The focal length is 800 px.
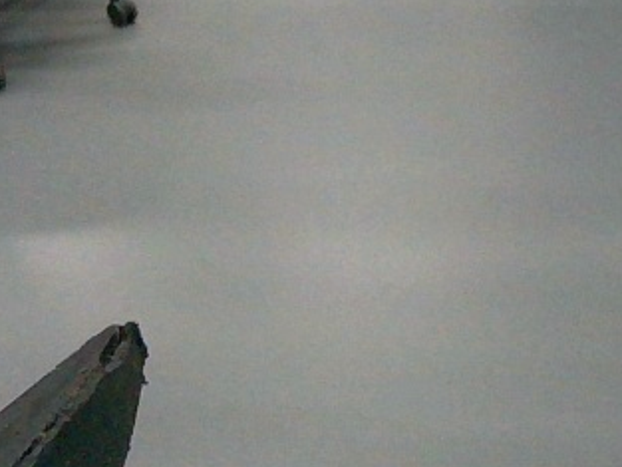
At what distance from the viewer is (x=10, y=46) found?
1.703 m

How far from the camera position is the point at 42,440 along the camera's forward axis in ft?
0.273

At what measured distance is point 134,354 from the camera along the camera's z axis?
104 mm

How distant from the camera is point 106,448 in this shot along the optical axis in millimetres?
95

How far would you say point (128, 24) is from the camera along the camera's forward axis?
178.7 cm

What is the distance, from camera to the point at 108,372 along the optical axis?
0.095 m
